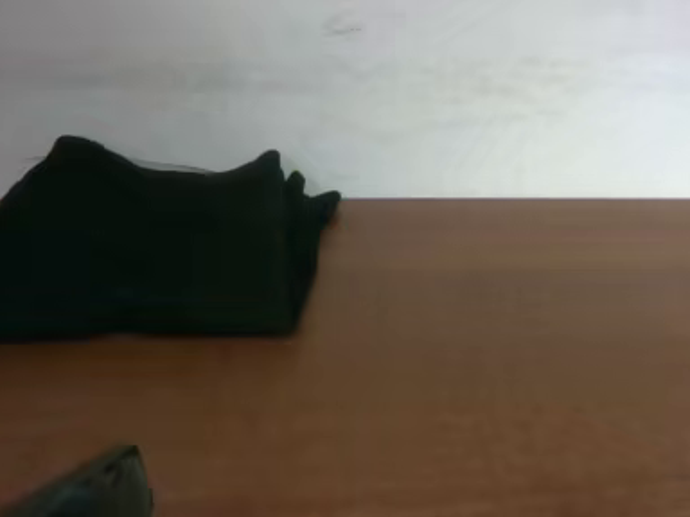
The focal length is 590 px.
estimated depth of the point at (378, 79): 57 centimetres
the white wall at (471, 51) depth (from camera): 55 centimetres
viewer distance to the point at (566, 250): 52 centimetres
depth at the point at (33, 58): 59 centimetres
